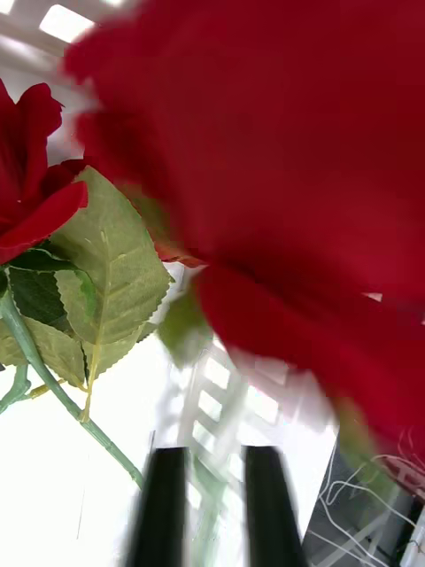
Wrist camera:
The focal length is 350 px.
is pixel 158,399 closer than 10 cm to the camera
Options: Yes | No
No
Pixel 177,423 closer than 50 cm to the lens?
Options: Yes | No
Yes
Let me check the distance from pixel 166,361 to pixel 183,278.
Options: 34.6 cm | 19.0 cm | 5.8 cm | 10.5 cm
5.8 cm
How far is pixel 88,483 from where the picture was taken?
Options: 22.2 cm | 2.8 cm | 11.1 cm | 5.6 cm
22.2 cm
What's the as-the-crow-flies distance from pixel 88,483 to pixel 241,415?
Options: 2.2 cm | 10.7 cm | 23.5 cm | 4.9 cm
10.7 cm
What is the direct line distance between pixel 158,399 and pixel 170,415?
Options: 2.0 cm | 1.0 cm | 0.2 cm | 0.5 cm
2.0 cm
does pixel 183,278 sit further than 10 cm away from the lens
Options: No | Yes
Yes
